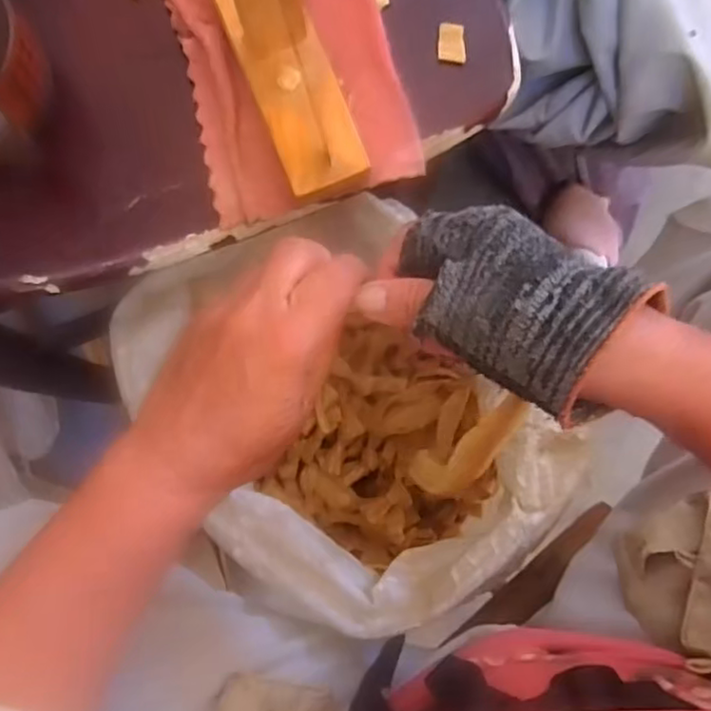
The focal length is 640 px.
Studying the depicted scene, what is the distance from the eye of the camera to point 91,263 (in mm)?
383

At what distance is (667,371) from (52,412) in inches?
24.95

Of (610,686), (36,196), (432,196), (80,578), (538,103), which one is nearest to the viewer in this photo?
(80,578)

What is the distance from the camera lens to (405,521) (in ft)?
2.000

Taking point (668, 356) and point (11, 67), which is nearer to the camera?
point (668, 356)

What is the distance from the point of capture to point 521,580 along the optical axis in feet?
1.622

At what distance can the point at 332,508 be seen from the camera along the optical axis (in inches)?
23.70

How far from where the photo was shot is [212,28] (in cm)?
38.4

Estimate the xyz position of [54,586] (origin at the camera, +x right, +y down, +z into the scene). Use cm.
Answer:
(-12.4, 9.5, 24.8)

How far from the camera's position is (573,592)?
45.3 centimetres

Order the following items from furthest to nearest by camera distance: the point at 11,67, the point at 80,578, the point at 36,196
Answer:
the point at 36,196 > the point at 11,67 > the point at 80,578

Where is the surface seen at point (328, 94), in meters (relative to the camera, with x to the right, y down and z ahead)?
(-0.017, -0.146, 0.373)

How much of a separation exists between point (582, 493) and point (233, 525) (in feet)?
1.786

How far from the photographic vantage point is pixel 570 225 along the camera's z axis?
0.798 m

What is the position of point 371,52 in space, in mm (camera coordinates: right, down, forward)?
(8, -177, 393)

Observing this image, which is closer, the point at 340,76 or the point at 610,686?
the point at 610,686

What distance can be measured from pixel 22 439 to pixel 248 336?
0.517 metres

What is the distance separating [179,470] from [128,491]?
23 millimetres

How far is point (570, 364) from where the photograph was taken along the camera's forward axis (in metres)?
0.248

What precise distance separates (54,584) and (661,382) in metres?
0.253

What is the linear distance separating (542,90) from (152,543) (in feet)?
1.734

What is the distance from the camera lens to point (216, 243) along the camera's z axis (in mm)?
390

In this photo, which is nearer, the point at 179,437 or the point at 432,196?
the point at 179,437
